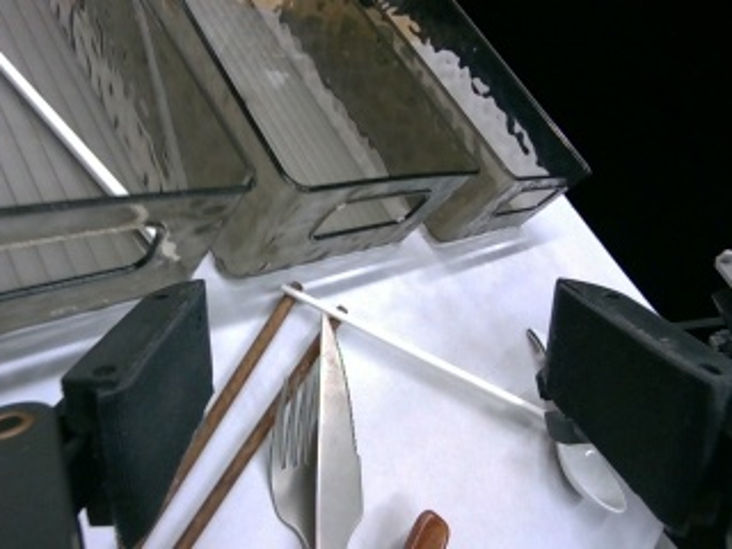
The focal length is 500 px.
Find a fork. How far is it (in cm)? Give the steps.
Position in the image: (296, 426)
Opposite edges: (270, 457), (316, 458)
Apparent size = √((316 − 270)² + (458 − 457)²) = 46 px
Actual size ≈ 2.0 cm
Depth = focal length × actual size / apparent size = 500 × 2.0 / 46 = 21.7 cm
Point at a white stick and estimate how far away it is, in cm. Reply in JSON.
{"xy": [426, 357], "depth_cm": 29.8}
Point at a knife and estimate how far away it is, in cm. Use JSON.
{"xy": [339, 499], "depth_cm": 20.7}
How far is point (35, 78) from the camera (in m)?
0.254
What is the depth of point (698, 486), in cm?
6.7
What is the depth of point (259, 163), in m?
0.207
